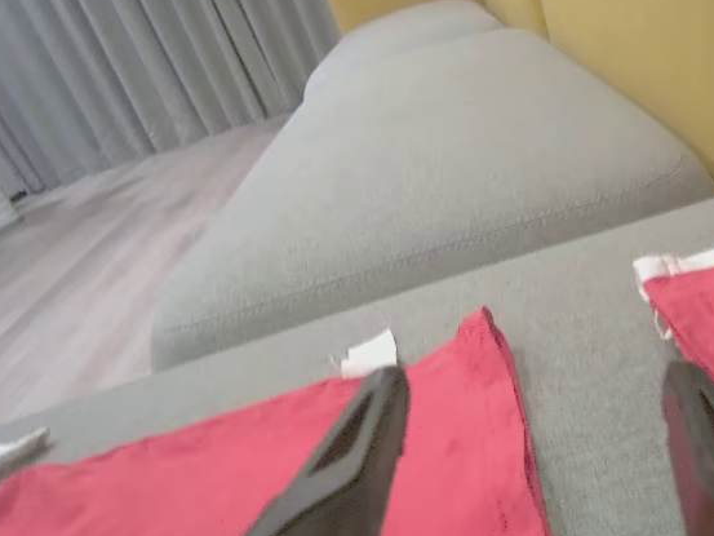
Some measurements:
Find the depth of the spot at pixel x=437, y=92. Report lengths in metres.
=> 0.951 m
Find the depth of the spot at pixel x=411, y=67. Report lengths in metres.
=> 1.228 m
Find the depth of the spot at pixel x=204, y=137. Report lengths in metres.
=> 3.827 m
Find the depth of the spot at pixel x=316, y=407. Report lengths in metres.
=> 0.295 m
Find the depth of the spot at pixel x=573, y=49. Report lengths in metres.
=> 1.159 m
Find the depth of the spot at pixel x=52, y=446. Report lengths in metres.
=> 0.396 m
